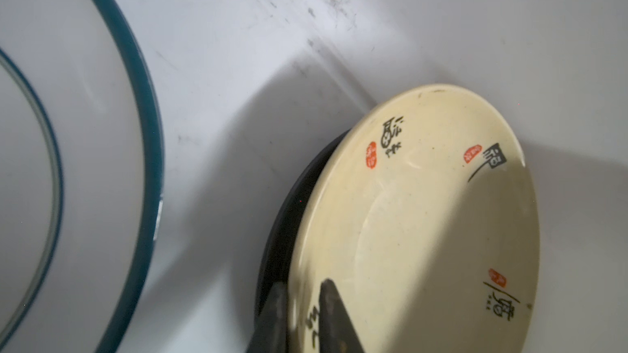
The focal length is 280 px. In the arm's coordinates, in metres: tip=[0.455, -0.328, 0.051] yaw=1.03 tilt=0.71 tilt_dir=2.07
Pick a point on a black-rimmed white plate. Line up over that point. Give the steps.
Black-rimmed white plate: pixel (40, 158)
Where the gripper would land: (300, 295)
Error right in the picture ≈ -0.077 m
Error up in the picture ≈ 0.043 m
Picture right, in the arm's axes = (cos(yaw), sin(yaw)) = (cos(1.03), sin(1.03)) = (0.515, 0.857)
Picture up, in the arm's axes = (-sin(yaw), cos(yaw)) = (-0.857, 0.515)
Move = error right × picture right + error up × picture up = -0.077 × (0.515, 0.857) + 0.043 × (-0.857, 0.515) = (-0.077, -0.044) m
New position = tip + move = (0.455, -0.328) + (-0.077, -0.044) = (0.378, -0.372) m
Length of the move = √((-0.077)² + (-0.044)²) = 0.089 m
Lined up before the move (within 0.02 m)? 0.089 ≥ 0.02, so no
